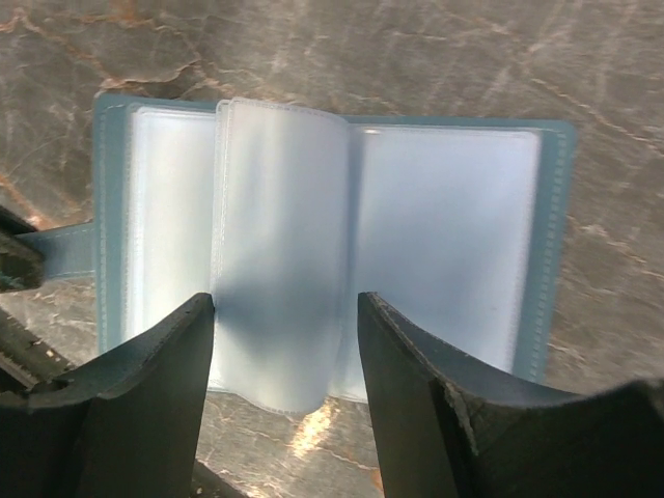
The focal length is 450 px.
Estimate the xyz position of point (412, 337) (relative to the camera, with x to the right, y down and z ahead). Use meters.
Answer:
(0.018, 0.020, 0.104)

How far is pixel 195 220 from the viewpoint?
0.14 m

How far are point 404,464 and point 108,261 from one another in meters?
0.11

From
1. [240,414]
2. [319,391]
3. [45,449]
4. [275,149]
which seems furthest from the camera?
[240,414]

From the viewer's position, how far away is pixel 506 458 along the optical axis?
5.6 cm

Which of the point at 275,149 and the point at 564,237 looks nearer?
the point at 275,149

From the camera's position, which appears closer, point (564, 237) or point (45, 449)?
point (45, 449)

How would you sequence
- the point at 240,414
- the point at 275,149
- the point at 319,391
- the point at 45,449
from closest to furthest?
the point at 45,449 → the point at 275,149 → the point at 319,391 → the point at 240,414

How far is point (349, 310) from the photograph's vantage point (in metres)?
0.16

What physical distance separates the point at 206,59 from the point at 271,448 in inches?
6.03

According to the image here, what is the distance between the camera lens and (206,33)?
6.40 inches

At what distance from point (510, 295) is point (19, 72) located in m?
0.21

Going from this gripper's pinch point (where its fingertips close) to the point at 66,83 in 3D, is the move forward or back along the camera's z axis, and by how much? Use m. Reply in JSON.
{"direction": "forward", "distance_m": 0.021}

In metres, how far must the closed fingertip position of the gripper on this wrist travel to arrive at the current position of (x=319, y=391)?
0.03

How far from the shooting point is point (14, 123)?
0.568ft

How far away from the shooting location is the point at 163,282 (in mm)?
148

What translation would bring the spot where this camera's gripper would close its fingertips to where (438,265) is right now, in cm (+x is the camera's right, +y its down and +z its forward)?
(5.1, -1.2, 0.8)

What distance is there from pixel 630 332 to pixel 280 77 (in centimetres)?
15.0

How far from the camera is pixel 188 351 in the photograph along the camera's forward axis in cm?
10.8

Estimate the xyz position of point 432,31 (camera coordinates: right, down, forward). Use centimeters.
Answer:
(3.4, -7.4, 15.6)

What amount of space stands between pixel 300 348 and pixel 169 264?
0.05 meters

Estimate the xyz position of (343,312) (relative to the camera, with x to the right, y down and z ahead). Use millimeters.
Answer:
(4, 23, 160)

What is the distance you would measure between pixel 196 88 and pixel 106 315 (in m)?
0.09

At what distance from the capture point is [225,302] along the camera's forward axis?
0.14 metres

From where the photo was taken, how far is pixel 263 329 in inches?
5.61

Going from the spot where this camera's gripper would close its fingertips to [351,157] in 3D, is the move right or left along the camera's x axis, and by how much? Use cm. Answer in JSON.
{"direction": "right", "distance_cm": 2.2}

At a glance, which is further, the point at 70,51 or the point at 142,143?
the point at 70,51
